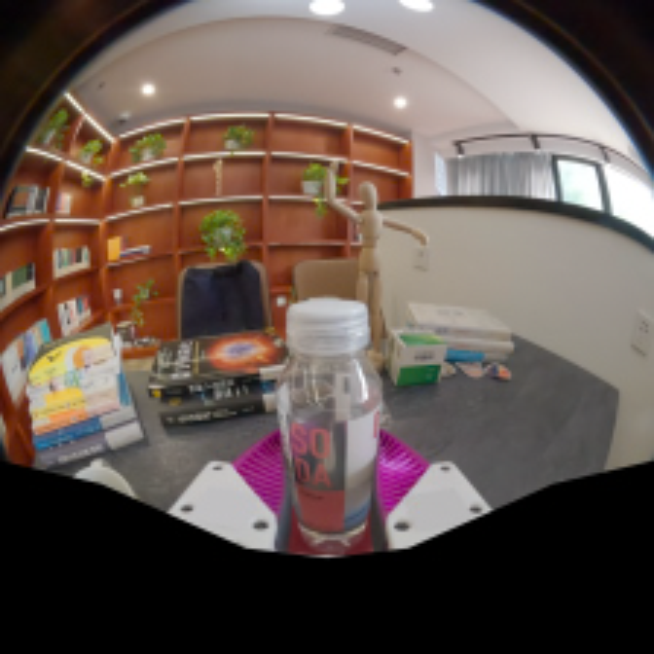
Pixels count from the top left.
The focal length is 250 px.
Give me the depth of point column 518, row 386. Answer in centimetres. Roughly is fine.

38 cm.

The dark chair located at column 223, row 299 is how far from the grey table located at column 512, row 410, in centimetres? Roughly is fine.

92 cm.

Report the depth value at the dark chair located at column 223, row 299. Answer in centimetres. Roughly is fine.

88 cm.

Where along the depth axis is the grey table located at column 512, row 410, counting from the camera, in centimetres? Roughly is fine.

32 cm.

